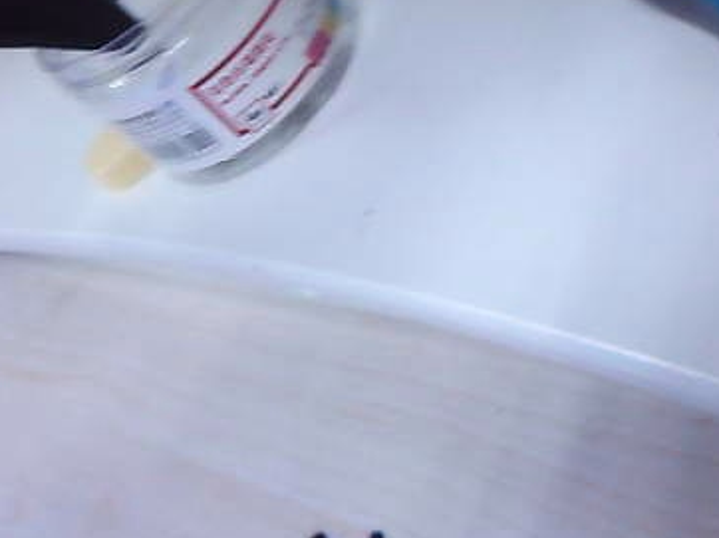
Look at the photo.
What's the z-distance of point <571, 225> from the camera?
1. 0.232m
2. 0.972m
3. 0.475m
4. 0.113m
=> 1.
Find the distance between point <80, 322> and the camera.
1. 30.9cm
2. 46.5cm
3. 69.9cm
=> 2.
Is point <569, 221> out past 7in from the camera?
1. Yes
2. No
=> 1.
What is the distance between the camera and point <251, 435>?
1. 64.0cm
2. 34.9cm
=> 2.
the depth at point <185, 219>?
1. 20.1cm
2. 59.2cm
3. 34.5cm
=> 3.
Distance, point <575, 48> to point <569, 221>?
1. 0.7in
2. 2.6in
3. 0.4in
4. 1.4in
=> 2.
